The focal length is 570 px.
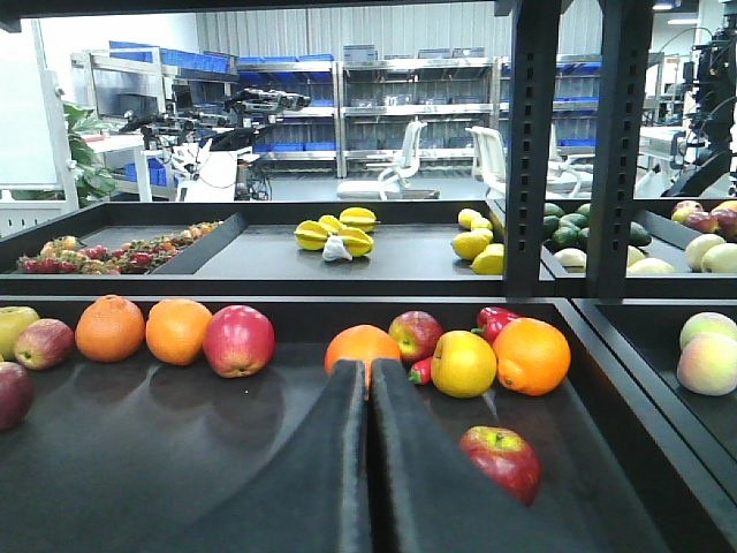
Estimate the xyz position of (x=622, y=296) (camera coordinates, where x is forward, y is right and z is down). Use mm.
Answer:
(869, 391, 55)

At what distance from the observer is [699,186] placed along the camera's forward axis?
2.467 metres

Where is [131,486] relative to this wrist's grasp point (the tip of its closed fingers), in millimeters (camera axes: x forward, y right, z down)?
(448, -230, 193)

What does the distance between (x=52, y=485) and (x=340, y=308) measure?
1.452 ft

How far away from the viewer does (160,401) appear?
71.5 centimetres

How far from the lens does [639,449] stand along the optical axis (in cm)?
54.0

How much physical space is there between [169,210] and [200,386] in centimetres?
87.4

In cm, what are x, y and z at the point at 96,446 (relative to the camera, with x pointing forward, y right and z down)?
(63.3, -29.5, 20.4)

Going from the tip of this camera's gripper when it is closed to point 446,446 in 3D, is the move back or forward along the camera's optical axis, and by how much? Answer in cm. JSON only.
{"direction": "back", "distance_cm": 3.4}

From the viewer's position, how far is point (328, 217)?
151.6cm

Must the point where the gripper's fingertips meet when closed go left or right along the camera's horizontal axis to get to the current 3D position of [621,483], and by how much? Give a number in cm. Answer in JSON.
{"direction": "right", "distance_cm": 24.9}

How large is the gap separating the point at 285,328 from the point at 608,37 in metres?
0.600

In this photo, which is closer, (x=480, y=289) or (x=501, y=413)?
(x=501, y=413)

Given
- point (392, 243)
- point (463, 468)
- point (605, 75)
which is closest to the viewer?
point (463, 468)

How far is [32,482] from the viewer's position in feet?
1.891

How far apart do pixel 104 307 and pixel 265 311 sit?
220 mm

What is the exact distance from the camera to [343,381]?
0.287 feet

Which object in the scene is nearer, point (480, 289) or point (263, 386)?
point (263, 386)

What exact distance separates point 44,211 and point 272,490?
183.6 centimetres

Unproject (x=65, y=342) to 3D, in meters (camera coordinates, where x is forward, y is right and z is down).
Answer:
(0.787, -0.409, 0.112)

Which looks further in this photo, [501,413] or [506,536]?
[501,413]

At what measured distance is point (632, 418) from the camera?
0.562 meters

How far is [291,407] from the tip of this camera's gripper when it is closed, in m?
0.589

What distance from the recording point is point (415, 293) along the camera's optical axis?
38.59 inches

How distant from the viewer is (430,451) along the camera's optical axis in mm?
83

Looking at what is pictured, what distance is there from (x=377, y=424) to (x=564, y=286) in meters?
0.920

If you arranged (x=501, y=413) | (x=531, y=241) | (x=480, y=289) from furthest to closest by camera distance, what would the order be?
(x=480, y=289) → (x=531, y=241) → (x=501, y=413)
